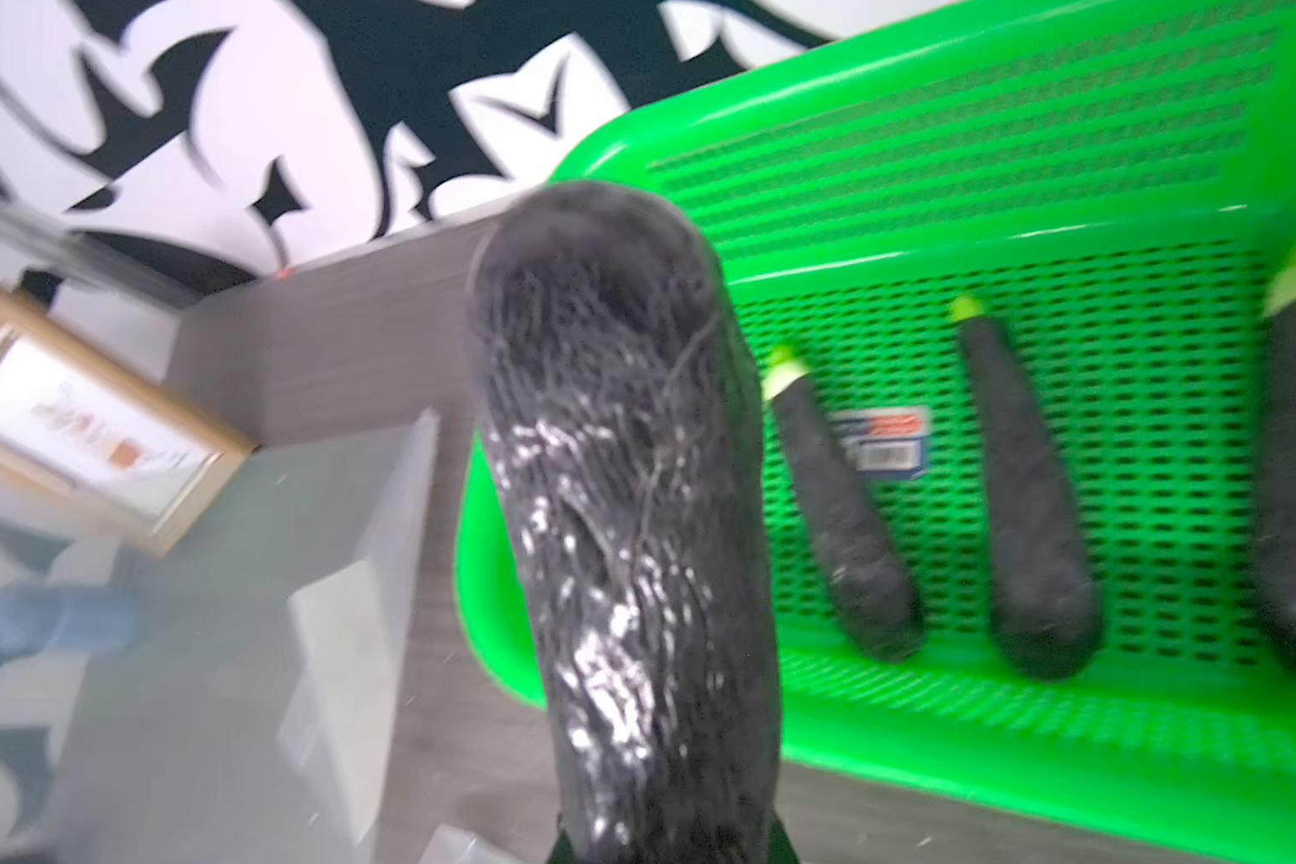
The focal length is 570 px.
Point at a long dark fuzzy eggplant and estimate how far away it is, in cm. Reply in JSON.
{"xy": [1041, 582], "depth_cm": 20.4}
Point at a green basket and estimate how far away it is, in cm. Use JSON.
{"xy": [1087, 160], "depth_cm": 24.1}
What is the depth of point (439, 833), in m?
0.352
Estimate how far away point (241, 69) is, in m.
0.390
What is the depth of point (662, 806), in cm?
6.0
